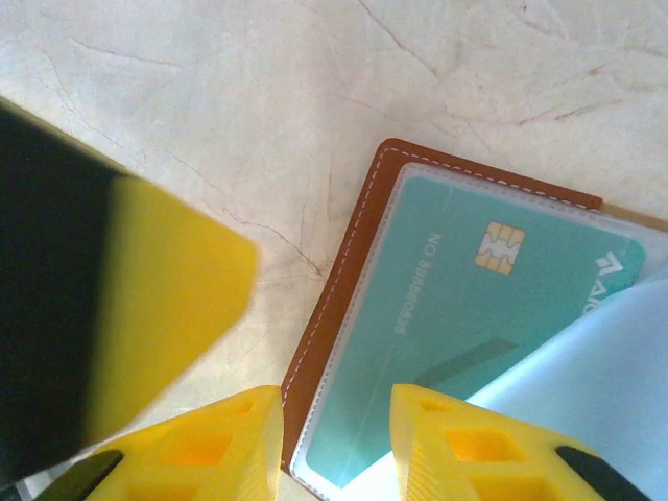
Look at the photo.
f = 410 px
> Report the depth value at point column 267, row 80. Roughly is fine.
approximately 6 inches
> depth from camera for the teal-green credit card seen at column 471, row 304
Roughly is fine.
approximately 4 inches
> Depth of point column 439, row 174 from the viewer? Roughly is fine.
approximately 4 inches
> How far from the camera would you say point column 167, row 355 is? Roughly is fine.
approximately 2 inches
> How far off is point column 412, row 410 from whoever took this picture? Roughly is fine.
approximately 3 inches
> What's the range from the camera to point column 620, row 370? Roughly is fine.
approximately 3 inches
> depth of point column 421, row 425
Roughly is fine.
approximately 3 inches
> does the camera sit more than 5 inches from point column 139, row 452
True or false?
false
